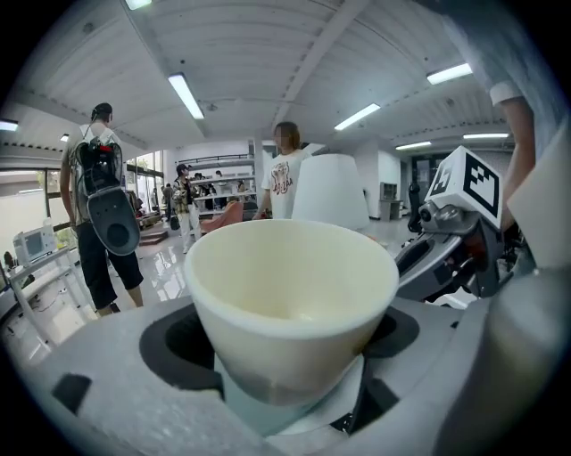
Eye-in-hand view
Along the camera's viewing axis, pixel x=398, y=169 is 3.94 m out.
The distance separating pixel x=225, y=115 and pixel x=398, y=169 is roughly 5.76 m.
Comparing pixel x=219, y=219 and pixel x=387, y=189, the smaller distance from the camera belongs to pixel x=219, y=219.
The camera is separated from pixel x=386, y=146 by 3.61 m.
